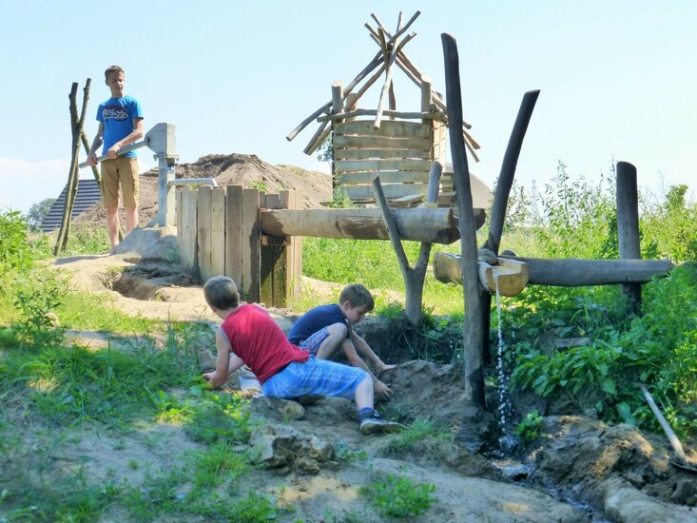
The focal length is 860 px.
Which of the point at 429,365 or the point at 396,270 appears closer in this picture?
the point at 429,365

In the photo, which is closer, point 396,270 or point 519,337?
point 519,337

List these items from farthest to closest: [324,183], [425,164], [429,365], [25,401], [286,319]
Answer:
1. [324,183]
2. [425,164]
3. [286,319]
4. [429,365]
5. [25,401]

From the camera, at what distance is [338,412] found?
602cm

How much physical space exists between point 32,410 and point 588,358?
12.8ft

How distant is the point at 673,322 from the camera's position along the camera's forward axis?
253 inches

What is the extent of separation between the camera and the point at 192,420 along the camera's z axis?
529 centimetres

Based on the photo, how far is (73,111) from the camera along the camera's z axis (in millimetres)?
13508

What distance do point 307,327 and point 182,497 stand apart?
9.30ft

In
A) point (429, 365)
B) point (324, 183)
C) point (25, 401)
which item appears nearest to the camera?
point (25, 401)

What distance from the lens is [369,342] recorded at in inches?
323

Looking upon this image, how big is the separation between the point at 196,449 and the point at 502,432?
243cm

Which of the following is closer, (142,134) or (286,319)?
(286,319)

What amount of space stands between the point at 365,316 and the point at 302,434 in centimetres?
374

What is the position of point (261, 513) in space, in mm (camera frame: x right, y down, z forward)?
(-431, 1238, 4230)

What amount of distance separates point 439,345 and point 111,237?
5.63 metres

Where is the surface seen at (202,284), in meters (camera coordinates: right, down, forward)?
(-1.68, 0.27, 9.87)

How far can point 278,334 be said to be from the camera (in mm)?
6094

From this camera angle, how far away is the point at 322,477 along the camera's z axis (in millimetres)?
4711

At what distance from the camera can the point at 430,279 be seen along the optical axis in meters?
12.1

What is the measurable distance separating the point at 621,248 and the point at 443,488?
4.04 m

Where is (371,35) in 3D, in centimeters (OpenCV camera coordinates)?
(55, -547, 2083)

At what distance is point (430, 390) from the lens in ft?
22.3
